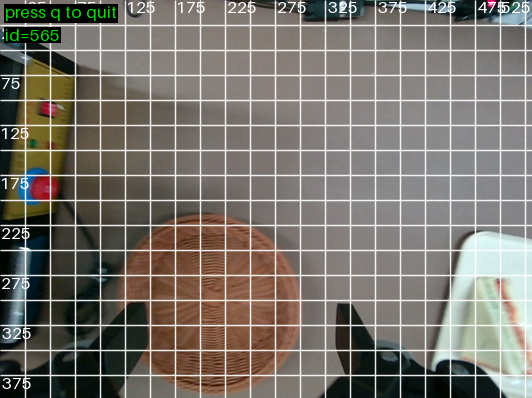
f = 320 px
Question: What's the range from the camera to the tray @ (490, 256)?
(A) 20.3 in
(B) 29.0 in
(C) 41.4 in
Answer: (A)

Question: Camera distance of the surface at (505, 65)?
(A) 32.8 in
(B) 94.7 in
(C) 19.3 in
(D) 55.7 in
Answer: (C)

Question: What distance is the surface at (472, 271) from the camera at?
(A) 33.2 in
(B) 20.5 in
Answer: (B)

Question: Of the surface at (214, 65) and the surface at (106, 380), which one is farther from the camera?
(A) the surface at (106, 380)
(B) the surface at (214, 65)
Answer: (B)

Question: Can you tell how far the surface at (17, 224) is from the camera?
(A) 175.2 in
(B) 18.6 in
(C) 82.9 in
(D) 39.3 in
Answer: (B)

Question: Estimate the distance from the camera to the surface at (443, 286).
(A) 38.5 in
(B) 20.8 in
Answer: (B)

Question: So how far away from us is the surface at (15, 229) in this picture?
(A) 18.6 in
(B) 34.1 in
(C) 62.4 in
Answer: (A)

